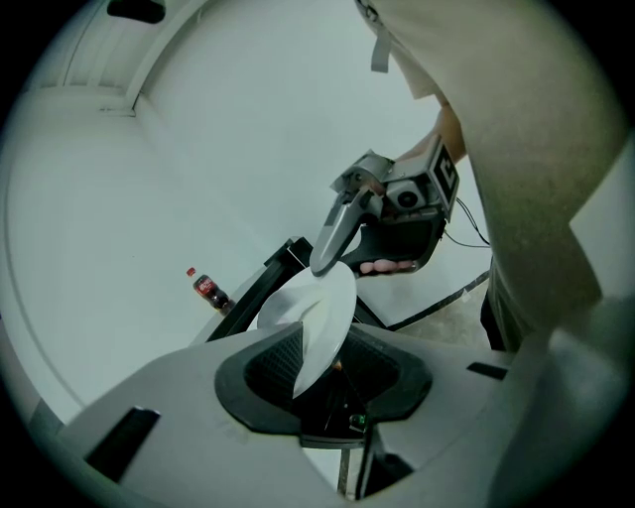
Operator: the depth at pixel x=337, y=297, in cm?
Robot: 11.0 cm
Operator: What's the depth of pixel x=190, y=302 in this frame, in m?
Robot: 0.460 m
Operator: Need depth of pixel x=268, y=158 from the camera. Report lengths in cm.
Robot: 61.0 cm
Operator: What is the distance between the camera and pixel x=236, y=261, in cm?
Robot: 71.6 cm
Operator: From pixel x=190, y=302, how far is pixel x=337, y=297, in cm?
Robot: 64.7 cm
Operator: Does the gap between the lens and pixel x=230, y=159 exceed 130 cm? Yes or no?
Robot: No
